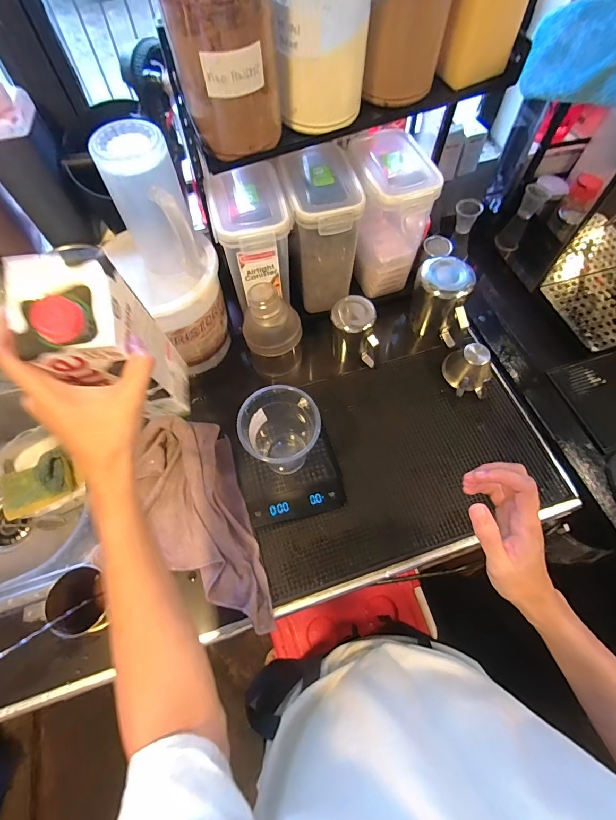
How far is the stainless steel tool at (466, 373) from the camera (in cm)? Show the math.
Edges: (478, 342), (478, 397)
Real size across the view ≈ 8.8 cm
Size in the image = 397 - 342 = 55 px
Focal length ≈ 380 px
Depth = focal length · real size / size in the image = 380 · 8.8 / 55 = 60.8 cm
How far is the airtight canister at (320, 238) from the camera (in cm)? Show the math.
Edges: (314, 146), (343, 298)
Real size across the view ≈ 24.7 cm
Size in the image = √((343 - 314)² + (298 - 146)²) = 155 px
Depth = focal length · real size / size in the image = 380 · 24.7 / 155 = 60.6 cm
